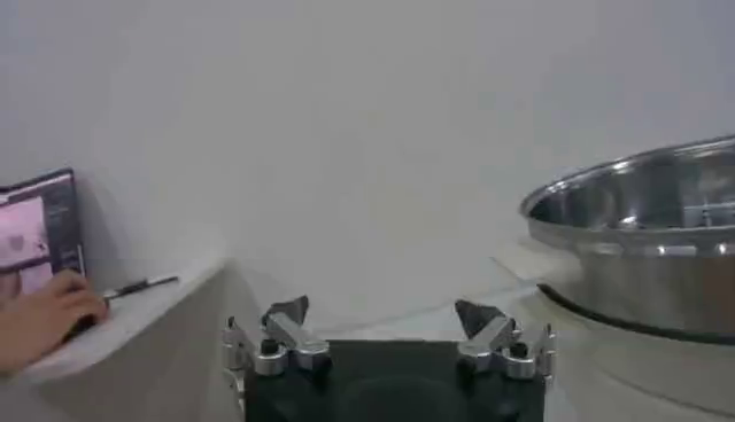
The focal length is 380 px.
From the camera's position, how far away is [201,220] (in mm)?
737

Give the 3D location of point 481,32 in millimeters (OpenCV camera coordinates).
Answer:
(195, -299, 629)

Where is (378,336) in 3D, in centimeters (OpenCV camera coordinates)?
(2.4, 22.7, 68.9)

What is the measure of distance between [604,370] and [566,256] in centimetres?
10.2

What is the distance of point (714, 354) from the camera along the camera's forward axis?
23.0 cm

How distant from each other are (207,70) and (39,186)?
40.8 centimetres

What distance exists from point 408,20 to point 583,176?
388mm

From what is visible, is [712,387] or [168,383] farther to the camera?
[168,383]

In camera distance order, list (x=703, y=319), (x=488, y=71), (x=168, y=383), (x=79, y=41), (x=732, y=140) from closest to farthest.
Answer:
1. (x=703, y=319)
2. (x=732, y=140)
3. (x=488, y=71)
4. (x=79, y=41)
5. (x=168, y=383)

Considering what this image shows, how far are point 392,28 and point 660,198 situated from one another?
47.0 cm

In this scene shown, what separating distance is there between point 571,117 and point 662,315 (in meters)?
0.479

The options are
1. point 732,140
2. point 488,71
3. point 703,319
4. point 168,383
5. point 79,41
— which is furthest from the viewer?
point 168,383

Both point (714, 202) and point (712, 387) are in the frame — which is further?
point (714, 202)

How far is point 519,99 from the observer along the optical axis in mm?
642

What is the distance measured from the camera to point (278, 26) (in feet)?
2.168

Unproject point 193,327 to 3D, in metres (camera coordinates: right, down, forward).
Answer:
(-0.355, 0.240, 0.780)

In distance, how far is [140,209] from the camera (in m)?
0.745

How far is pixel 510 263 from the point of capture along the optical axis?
0.327m

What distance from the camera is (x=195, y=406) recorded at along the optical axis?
816mm

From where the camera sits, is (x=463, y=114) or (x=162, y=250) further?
(x=162, y=250)

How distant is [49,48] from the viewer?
27.67 inches

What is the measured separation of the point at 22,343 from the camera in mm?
416

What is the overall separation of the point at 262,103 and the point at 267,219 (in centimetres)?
21.5
